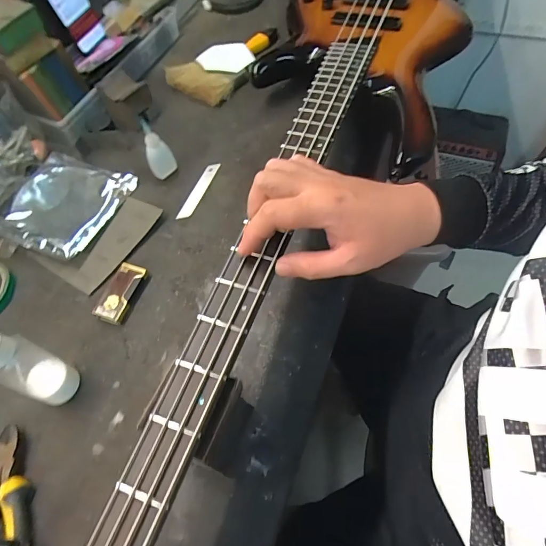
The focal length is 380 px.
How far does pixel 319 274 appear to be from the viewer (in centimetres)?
32.9

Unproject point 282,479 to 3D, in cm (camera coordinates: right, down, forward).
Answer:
(0.9, 18.5, 34.1)

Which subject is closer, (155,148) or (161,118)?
(155,148)

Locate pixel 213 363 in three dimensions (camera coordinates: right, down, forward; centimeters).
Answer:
(-4.6, 7.0, 29.5)

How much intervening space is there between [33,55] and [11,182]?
0.584ft

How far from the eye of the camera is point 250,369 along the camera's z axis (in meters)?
0.393

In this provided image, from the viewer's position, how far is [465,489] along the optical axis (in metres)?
0.297

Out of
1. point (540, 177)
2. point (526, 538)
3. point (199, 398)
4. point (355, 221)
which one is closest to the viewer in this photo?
point (526, 538)

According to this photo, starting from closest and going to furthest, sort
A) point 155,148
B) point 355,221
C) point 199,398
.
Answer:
1. point 199,398
2. point 355,221
3. point 155,148

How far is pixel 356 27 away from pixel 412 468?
611 millimetres

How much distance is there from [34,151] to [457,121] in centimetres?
123.8

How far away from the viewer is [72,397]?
389mm

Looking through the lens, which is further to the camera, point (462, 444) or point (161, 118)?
point (161, 118)

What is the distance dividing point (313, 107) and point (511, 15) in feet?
3.213

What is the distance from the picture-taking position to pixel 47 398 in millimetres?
375

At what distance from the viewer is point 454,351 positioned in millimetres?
388

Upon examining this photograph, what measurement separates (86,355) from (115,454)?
113 mm

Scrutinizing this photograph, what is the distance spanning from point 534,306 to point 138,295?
0.386 meters

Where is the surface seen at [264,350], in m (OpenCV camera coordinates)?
(-0.009, 0.082, 0.403)

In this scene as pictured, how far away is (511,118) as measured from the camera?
123.8 cm

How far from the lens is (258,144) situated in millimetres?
578

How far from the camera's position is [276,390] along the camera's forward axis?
380mm

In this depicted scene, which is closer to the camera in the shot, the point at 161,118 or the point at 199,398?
the point at 199,398
